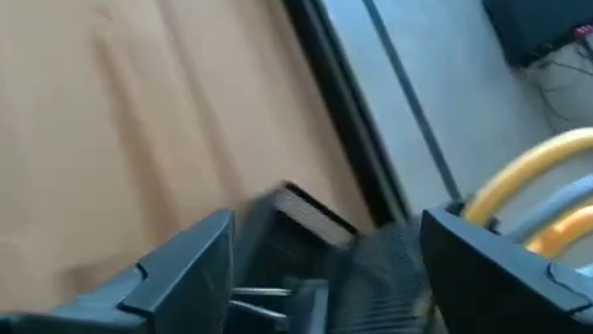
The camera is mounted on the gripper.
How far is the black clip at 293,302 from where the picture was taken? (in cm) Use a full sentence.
Seen from the camera, the black clip at 293,302 lies at a depth of 21 cm.
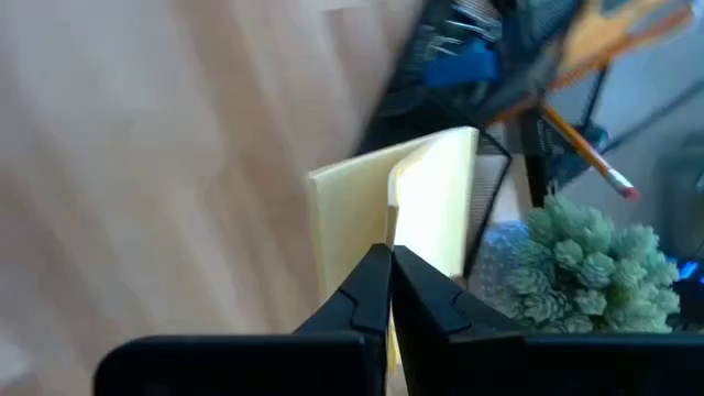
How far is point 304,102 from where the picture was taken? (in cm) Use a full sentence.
Seen from the camera, point 304,102 lies at a depth of 23 cm.
